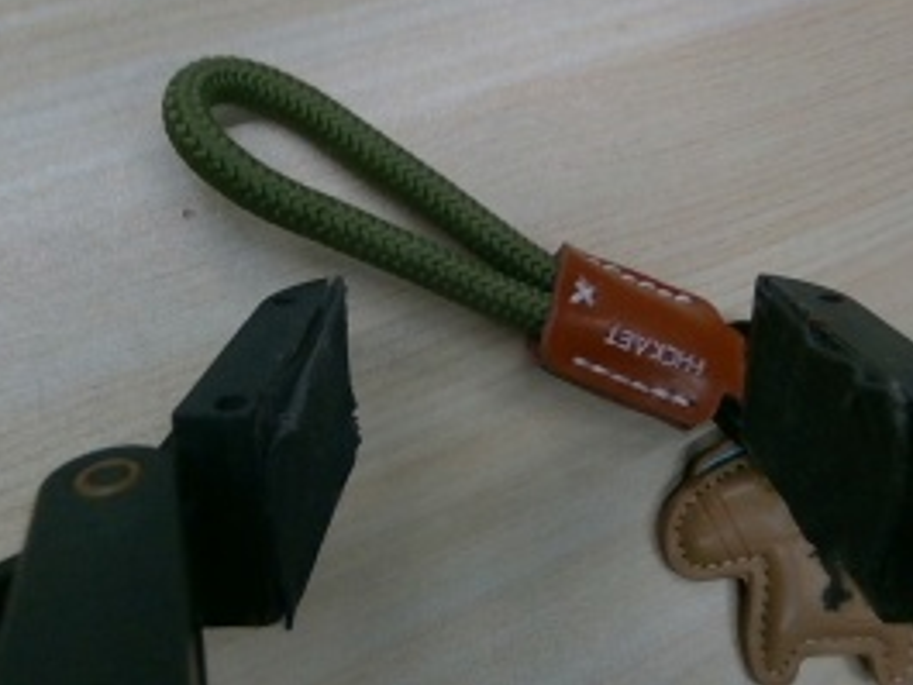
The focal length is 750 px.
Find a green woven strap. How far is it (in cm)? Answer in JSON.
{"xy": [501, 283], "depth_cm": 12.2}
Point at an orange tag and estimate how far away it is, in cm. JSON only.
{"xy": [639, 342], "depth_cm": 12.2}
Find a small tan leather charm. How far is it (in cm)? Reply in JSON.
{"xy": [728, 531], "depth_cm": 12.8}
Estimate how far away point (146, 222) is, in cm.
11.9
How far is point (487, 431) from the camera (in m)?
0.13
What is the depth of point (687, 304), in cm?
12.5
